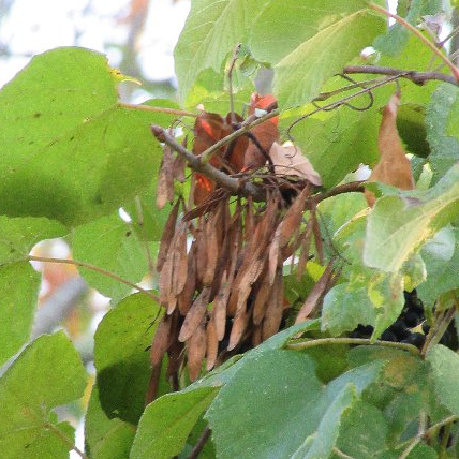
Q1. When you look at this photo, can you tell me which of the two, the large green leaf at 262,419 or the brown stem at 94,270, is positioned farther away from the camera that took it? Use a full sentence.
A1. As for the large green leaf at 262,419 and the brown stem at 94,270, the farther away is the brown stem.

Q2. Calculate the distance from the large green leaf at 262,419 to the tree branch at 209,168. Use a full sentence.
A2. The vector from the large green leaf at 262,419 to the tree branch at 209,168 has a length of 16.7 cm.

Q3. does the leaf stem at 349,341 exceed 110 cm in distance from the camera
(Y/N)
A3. N

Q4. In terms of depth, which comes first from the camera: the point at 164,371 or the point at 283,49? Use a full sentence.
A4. Between the point at 164,371 and the point at 283,49, the one that comes first in depth is the point at 283,49.

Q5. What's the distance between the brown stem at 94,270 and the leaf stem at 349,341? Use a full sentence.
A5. The segment joining the brown stem at 94,270 and the leaf stem at 349,341 has a length of 26.8 cm.

